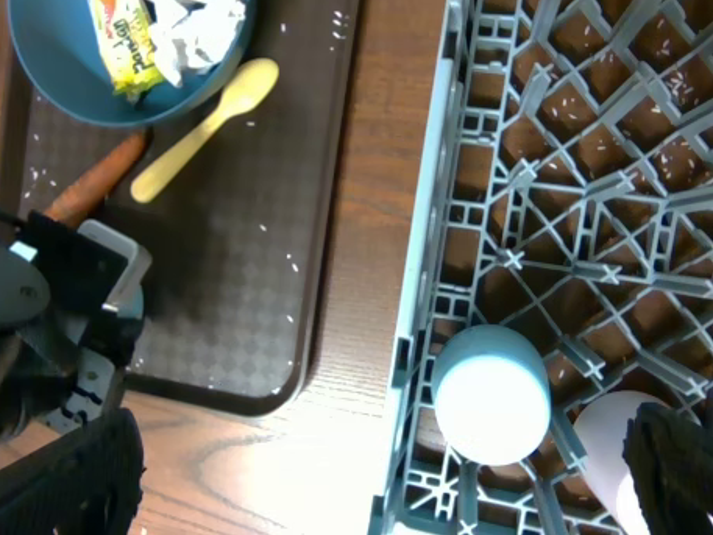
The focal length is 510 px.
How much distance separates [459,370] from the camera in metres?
0.256

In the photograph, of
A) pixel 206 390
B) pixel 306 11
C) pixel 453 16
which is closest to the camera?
pixel 453 16

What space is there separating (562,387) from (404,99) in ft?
0.801

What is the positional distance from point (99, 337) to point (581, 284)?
12.80 inches

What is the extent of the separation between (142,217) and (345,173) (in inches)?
7.00

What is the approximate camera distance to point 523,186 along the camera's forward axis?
1.152 ft

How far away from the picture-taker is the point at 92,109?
1.315ft

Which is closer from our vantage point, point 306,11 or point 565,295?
point 565,295

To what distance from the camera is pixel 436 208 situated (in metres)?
0.314

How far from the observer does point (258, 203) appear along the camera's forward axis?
16.10 inches

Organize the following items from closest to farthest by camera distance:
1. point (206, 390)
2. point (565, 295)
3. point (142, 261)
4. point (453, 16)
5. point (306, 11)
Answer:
point (453, 16)
point (142, 261)
point (565, 295)
point (306, 11)
point (206, 390)

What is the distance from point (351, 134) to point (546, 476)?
0.964ft

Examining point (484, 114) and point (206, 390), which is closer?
point (484, 114)

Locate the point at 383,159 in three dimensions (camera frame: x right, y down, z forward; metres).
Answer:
(0.021, -0.083, 0.389)

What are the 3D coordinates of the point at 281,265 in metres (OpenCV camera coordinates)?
(-0.059, -0.001, 0.407)

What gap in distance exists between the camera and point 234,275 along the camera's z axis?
416 mm

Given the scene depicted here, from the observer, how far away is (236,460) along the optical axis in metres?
0.424

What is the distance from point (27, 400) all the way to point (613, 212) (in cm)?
37.7

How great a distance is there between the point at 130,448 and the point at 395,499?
0.288m

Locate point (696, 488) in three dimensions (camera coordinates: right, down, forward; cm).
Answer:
(4.8, 3.1, 6.9)

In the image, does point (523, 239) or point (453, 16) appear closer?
point (453, 16)

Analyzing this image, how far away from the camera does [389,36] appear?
1.262 feet

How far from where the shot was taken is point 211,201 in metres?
0.418
